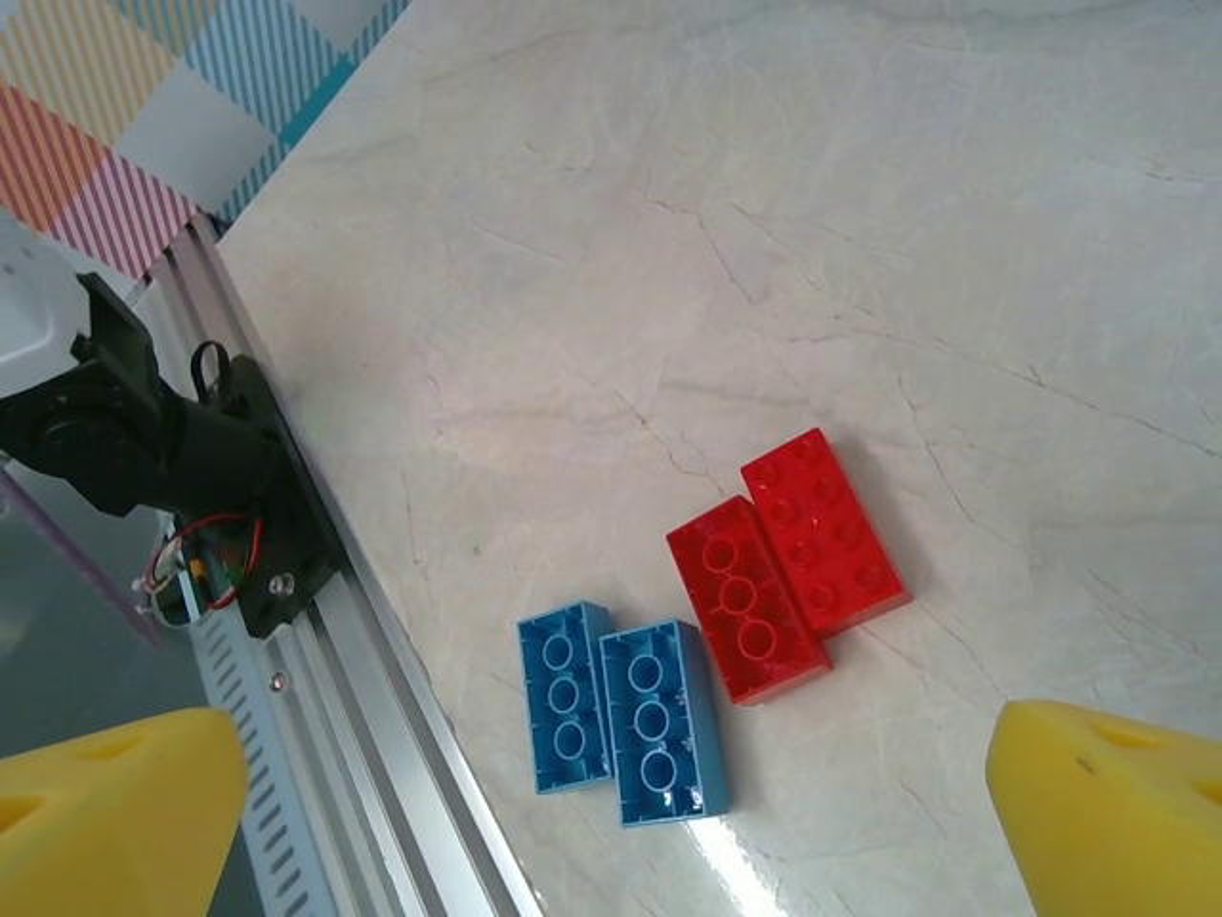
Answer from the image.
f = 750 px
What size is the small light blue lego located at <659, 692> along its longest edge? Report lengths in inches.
2.5
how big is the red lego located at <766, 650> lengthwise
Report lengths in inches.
2.5
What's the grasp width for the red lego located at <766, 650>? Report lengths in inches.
1.2
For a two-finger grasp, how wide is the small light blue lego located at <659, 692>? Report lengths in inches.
1.4
